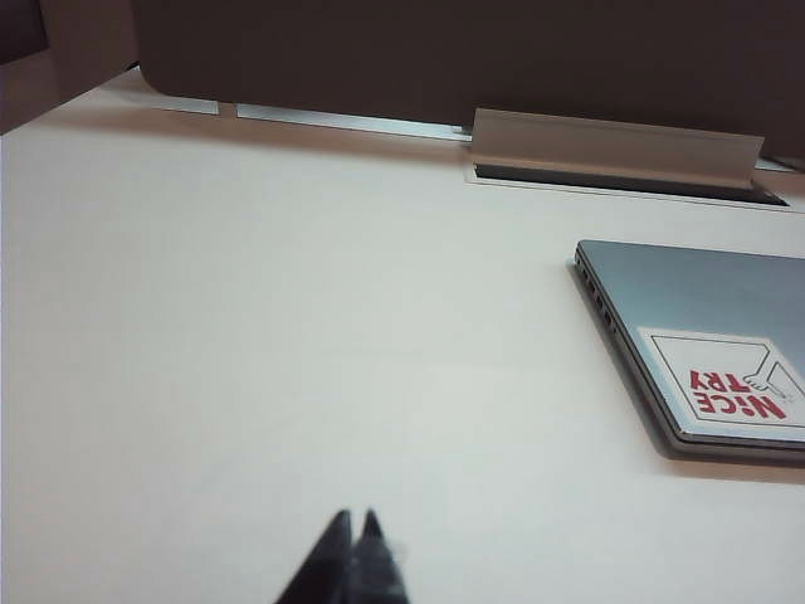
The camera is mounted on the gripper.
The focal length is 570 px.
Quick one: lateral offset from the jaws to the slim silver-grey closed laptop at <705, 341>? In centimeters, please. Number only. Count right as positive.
19.7
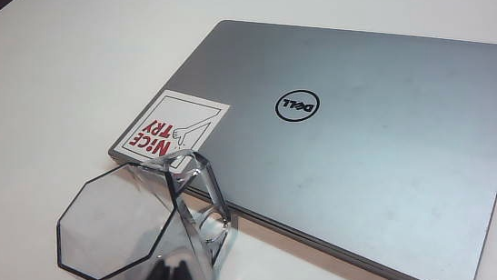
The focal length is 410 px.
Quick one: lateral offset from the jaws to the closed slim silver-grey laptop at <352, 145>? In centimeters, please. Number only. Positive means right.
11.7
